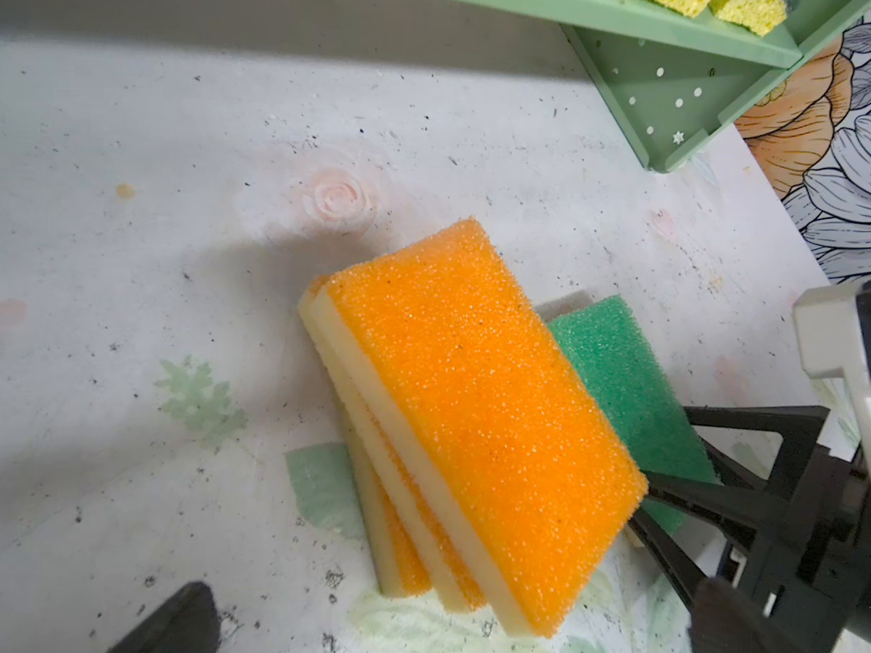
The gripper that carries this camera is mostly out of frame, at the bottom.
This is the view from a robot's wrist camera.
<question>how far do the fingers have to go forward to get to the orange sponge at column 405, row 580
Reply in plain English.</question>
<answer>Roughly 5.4 centimeters.</answer>
<question>What forward distance along the gripper's axis separates the fingertips from the green sponge at column 598, row 335? Reply in plain English.</question>
<answer>Approximately 17.9 centimeters.</answer>
<question>Lateral shift needed to align the end effector with the green sponge at column 598, row 335? Reply in plain English.</question>
<answer>For the green sponge at column 598, row 335: 8.1 centimeters right.</answer>
<question>What side-to-side motion aligns the claw with the orange sponge at column 405, row 580? Reply in plain English.</question>
<answer>About 1.7 centimeters left, I think.</answer>
